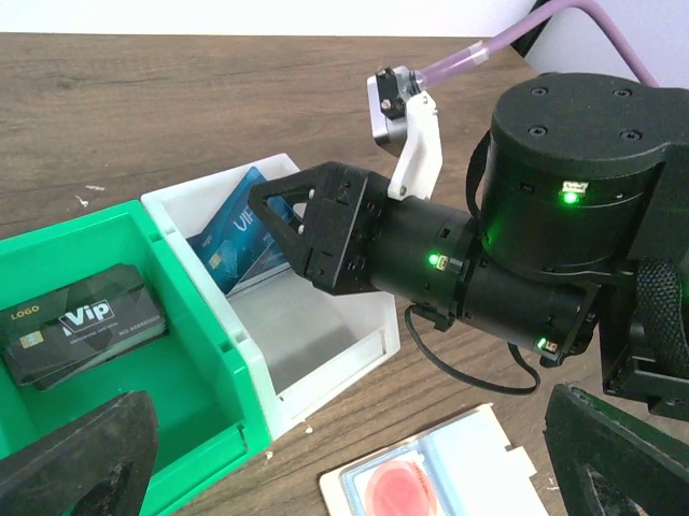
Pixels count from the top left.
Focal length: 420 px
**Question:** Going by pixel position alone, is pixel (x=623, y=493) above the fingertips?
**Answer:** No.

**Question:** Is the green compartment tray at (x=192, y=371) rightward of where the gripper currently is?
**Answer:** No

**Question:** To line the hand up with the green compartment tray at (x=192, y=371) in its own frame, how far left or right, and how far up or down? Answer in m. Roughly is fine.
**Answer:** Aligning the claw with the green compartment tray at (x=192, y=371) in the tool frame takes 0.11 m to the left and 0.13 m down.

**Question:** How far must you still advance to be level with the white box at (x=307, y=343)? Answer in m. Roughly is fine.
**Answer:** Looks like 0.21 m.

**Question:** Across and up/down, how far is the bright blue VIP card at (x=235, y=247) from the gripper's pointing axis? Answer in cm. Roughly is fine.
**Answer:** To center the bright blue VIP card at (x=235, y=247) on the tool axis, the gripper moves 9 cm to the left and 5 cm down.

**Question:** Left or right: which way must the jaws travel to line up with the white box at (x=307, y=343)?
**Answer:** Left, as far as I can tell.

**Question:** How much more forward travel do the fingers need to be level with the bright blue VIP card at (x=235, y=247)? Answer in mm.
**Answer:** About 220 mm along the axis.

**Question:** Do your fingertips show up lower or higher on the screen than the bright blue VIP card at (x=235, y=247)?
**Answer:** In the image, the fingertips appear lower than the bright blue VIP card at (x=235, y=247).

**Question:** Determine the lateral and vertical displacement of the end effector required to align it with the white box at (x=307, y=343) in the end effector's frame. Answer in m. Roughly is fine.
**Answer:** To center the white box at (x=307, y=343) on the tool axis, the gripper moves 0.03 m to the left and 0.13 m down.

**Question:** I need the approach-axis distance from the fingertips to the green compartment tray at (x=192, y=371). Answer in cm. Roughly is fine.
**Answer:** 17 cm or so.

